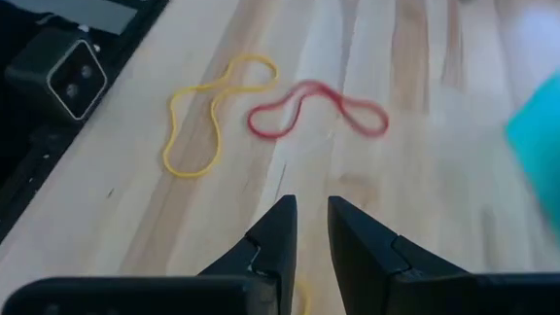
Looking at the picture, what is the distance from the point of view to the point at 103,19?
0.288m

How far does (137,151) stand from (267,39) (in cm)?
16.4

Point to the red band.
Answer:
[315, 87]

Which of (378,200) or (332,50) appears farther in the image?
(332,50)

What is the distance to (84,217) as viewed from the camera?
0.674ft

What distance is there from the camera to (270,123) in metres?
0.264

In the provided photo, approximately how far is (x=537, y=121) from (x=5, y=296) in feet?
1.319

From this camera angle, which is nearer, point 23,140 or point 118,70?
point 23,140

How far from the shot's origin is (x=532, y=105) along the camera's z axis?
0.891ft

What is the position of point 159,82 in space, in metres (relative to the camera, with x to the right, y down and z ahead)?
(-0.100, -0.063, 0.266)

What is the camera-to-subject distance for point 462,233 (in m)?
0.243

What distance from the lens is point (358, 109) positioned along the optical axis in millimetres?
287

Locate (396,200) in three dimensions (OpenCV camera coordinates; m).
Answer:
(0.092, 0.034, 0.248)

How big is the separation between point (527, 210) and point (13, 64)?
1.278 ft

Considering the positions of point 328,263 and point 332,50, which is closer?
point 328,263

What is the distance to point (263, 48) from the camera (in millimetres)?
305

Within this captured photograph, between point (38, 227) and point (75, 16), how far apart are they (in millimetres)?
194

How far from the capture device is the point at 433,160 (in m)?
0.273
